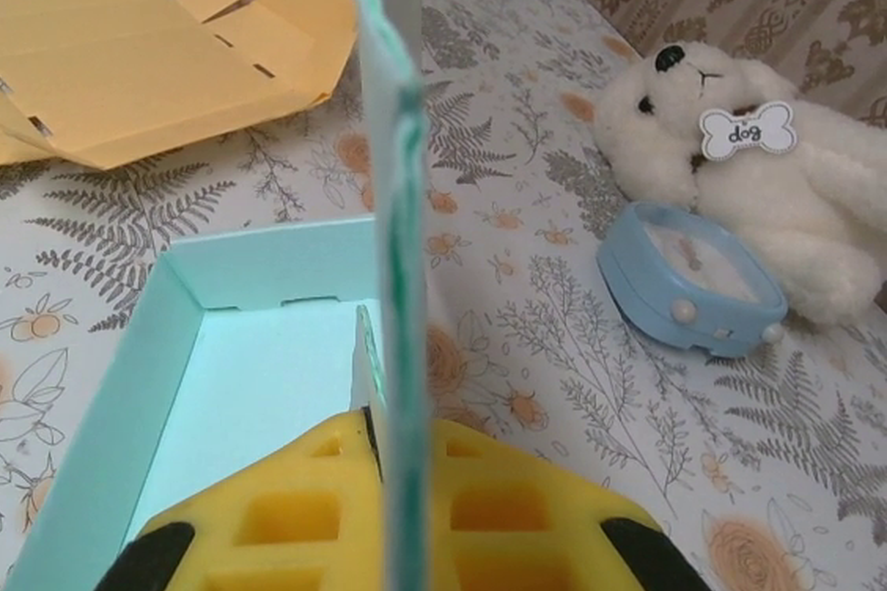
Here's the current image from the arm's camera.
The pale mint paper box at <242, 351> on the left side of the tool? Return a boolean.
True
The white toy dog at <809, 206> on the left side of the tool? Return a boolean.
False
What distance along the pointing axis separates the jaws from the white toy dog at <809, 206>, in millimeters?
269 millimeters along the approach axis.
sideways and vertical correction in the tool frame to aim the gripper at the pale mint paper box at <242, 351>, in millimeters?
Go 59 millimeters to the left and 81 millimeters down.
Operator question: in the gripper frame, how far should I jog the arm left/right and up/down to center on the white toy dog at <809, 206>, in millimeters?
The in-plane displacement from the gripper axis to the white toy dog at <809, 206> amounts to 259 millimeters to the right and 80 millimeters down.
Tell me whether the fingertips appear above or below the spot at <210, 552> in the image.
The fingertips appear above the spot at <210, 552> in the image.
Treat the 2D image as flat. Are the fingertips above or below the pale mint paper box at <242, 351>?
The fingertips appear below the pale mint paper box at <242, 351> in the 2D image.
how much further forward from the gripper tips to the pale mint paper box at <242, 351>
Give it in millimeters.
Around 132 millimeters to go.
